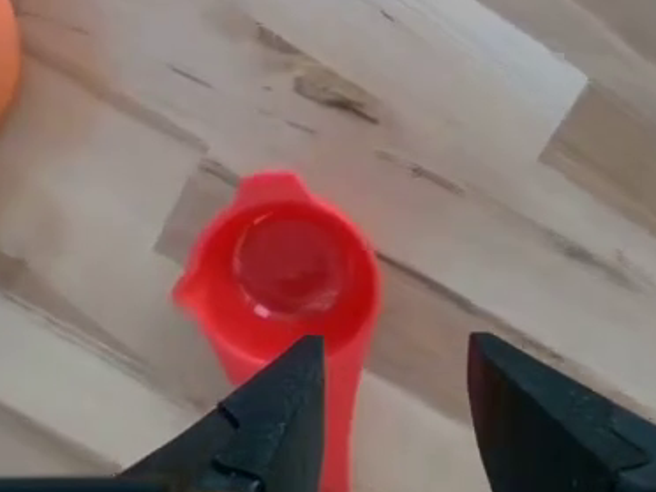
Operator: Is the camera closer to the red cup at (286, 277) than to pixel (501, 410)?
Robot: No
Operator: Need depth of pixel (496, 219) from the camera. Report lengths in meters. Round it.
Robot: Approximately 0.21 m
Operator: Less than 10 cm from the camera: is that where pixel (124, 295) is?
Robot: No
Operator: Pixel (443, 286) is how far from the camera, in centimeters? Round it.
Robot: Approximately 21 cm
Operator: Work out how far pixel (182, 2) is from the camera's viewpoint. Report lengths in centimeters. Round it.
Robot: Approximately 20 cm
